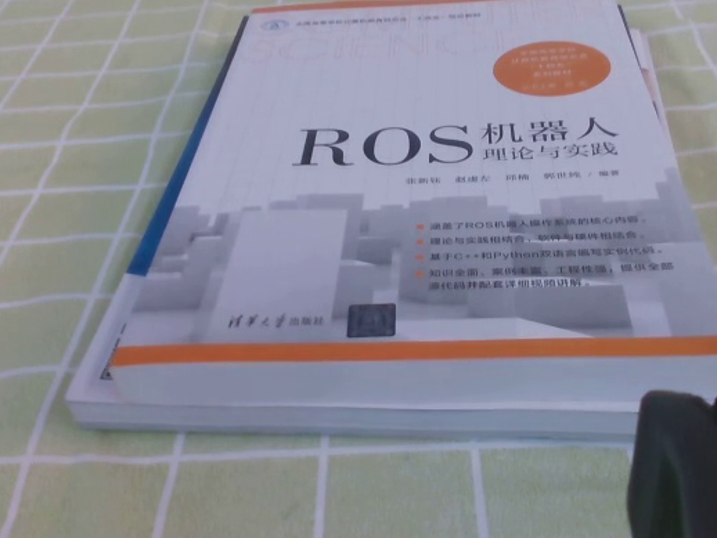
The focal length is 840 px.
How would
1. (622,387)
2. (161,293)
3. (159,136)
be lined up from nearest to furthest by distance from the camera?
(622,387) < (161,293) < (159,136)

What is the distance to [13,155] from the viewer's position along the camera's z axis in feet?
1.47

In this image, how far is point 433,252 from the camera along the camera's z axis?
292mm

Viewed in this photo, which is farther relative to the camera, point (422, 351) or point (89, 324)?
point (89, 324)

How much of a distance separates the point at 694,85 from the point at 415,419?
24.2cm

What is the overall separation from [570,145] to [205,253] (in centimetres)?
14.7

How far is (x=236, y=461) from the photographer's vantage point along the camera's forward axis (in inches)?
11.09

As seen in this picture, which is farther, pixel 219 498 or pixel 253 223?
pixel 253 223

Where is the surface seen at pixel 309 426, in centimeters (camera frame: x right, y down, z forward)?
(-1.6, 5.3, 28.0)

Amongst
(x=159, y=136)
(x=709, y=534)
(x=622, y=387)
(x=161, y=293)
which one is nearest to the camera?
(x=709, y=534)

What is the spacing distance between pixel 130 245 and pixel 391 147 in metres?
0.12

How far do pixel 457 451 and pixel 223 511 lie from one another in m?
0.08

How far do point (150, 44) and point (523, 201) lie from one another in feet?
1.01

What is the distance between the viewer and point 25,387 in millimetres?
323

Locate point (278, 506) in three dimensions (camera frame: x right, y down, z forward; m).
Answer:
(-0.025, 0.075, 0.265)

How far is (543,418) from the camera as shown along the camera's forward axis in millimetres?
259

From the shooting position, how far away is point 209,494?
0.897 ft

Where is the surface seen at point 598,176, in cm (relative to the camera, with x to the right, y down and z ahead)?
(8.9, -3.4, 31.0)

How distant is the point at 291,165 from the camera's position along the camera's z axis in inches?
13.79

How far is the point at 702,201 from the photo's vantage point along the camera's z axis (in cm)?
33.8

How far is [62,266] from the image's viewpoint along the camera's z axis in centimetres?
37.3

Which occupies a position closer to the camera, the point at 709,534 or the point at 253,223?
the point at 709,534

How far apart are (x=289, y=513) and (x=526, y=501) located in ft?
0.24
